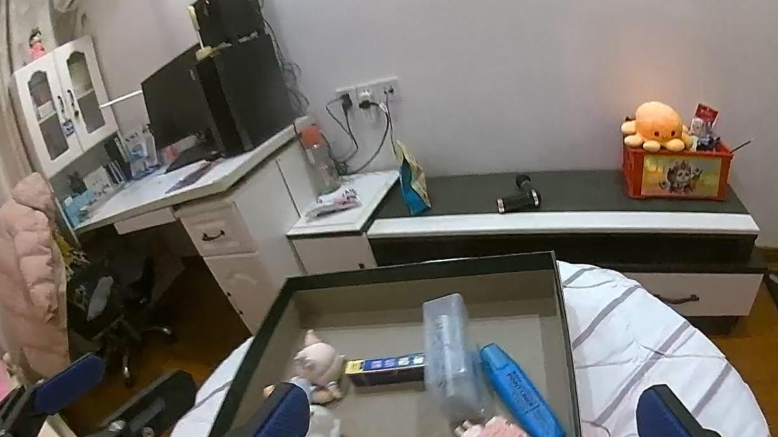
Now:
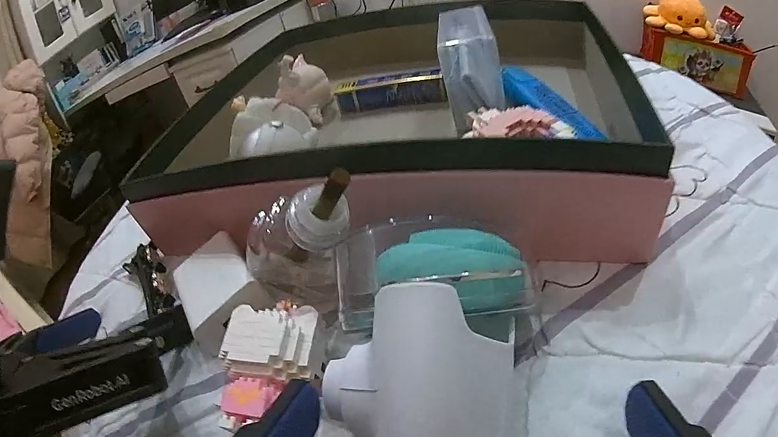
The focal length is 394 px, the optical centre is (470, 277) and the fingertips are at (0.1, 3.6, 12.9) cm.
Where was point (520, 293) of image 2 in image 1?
out of view
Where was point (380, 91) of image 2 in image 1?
[384, 374]
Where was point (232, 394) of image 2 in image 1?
out of view
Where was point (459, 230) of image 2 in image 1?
out of view
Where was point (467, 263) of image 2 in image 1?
out of view
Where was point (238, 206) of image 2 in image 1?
out of view
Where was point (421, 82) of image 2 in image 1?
[416, 368]
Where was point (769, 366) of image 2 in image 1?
out of view
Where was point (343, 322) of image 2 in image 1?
out of view
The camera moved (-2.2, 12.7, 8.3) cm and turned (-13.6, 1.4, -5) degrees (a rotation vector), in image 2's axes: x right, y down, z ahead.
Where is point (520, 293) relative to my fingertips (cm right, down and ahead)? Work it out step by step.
In image 1: out of view, so can't triangulate
Estimated depth ≈ 12.5 cm
Right of the camera = (x - centre x) × depth / focal length = (520 - 470) × 12.5 / 394 = 1.6 cm
Down from the camera = (y - centre y) × depth / focal length = (293 - 277) × 12.5 / 394 = 0.5 cm
From the fingertips = (right, down, depth) - fingertips = (1.6, 0.5, 12.5) - (0.1, 3.6, 12.9) = (1.5, -3.1, -0.4) cm
Would the fingertips close on that exact spot? no
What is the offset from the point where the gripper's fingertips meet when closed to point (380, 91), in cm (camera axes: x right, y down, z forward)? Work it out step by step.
In image 1: (384, 374)
Lens distortion: too large to triangulate
Estimated depth ≈ 24.5 cm
Right of the camera ≈ -6.2 cm
Down from the camera ≈ -12.9 cm
From the fingertips = (right, down, depth) - fingertips = (-6.2, -12.9, 24.5) - (0.1, 3.6, 12.9) = (-6.3, -16.5, 11.6) cm
Would the fingertips close on that exact spot? no
